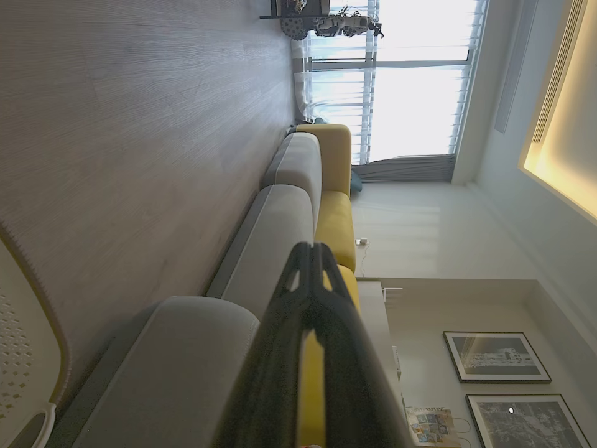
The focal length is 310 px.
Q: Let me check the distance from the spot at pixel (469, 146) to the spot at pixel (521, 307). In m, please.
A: 2.24
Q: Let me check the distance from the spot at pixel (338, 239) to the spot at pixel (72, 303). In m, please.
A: 1.86
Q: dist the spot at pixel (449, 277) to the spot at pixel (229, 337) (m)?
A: 2.35
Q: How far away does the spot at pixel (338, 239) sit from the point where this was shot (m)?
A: 2.31
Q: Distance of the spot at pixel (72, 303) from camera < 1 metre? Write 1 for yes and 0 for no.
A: 1
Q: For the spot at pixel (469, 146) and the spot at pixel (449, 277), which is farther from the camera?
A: spot at pixel (469, 146)
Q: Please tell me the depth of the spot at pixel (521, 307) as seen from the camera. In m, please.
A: 2.65
